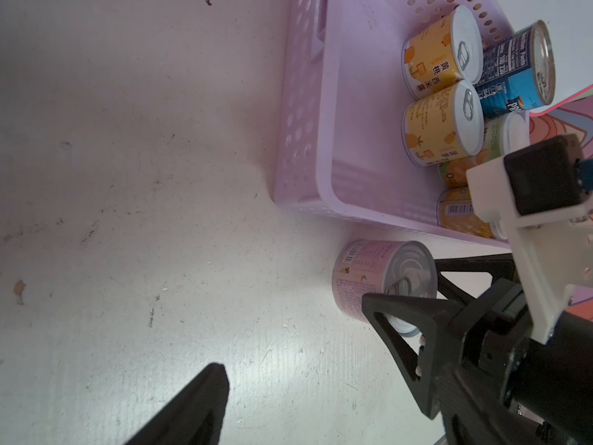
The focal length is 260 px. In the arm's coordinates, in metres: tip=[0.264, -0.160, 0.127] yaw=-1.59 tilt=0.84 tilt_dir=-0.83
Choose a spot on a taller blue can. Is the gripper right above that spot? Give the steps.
Taller blue can: at (511, 73)
Going straight down, the gripper lands at: (229, 316)
Error right in the picture ~ 0.270 m
Error up in the picture ~ 0.227 m
Picture right, in the arm's axes = (cos(yaw), sin(yaw)) = (cos(-1.59), sin(-1.59)) = (-0.019, -1.000)
Picture up, in the arm's axes = (-sin(yaw), cos(yaw)) = (1.000, -0.019)
Move = error right * picture right + error up * picture up = 0.270 * (-0.019, -1.000) + 0.227 * (1.000, -0.019) = (0.222, -0.274) m
New position = tip + move = (0.264, -0.160) + (0.222, -0.274) = (0.486, -0.434) m
Distance to move = sqrt(0.222**2 + (-0.274)**2) = 0.353 m
Lined up (within 0.02 m)? 0.353 >= 0.02, so no
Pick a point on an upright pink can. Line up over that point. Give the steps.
Upright pink can: at (365, 276)
Going straight down, the gripper lands at: (229, 316)
Error right in the picture ~ 0.096 m
Error up in the picture ~ 0.023 m
Picture right, in the arm's axes = (cos(yaw), sin(yaw)) = (cos(-1.59), sin(-1.59)) = (-0.019, -1.000)
Picture up, in the arm's axes = (-sin(yaw), cos(yaw)) = (1.000, -0.019)
Move = error right * picture right + error up * picture up = 0.096 * (-0.019, -1.000) + 0.023 * (1.000, -0.019) = (0.021, -0.096) m
New position = tip + move = (0.264, -0.160) + (0.021, -0.096) = (0.285, -0.256) m
Distance to move = sqrt(0.021**2 + (-0.096)**2) = 0.098 m
Lined up before the move (within 0.02 m)? 0.098 >= 0.02, so no
